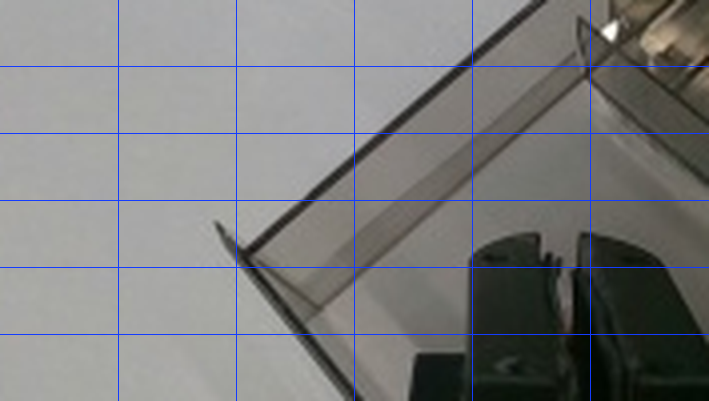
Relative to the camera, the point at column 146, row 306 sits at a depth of 0.197m.
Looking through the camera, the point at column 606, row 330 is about 0.082m away.
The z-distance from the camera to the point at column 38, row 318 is 0.204m.
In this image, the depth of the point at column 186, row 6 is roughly 0.238m.
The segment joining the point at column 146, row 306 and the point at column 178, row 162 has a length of 0.036m.
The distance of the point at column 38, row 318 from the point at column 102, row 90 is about 0.062m.
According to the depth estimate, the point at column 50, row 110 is 0.233m from the camera.
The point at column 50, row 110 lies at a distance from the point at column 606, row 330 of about 0.185m.
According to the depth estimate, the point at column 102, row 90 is 0.232m from the camera.
